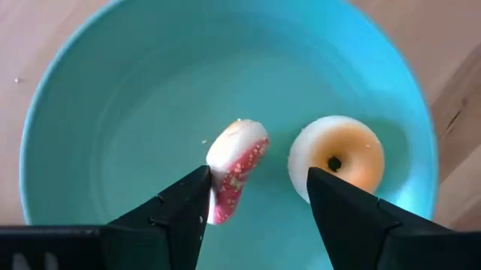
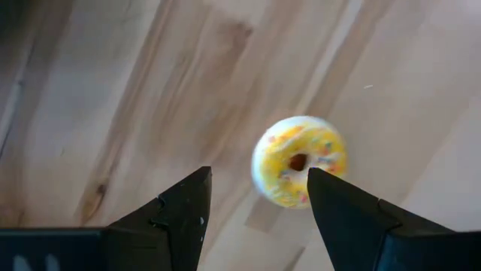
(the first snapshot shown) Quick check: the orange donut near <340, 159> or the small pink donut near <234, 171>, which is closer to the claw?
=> I'd say the small pink donut.
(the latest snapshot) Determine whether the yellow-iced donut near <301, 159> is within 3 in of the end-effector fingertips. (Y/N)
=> Y
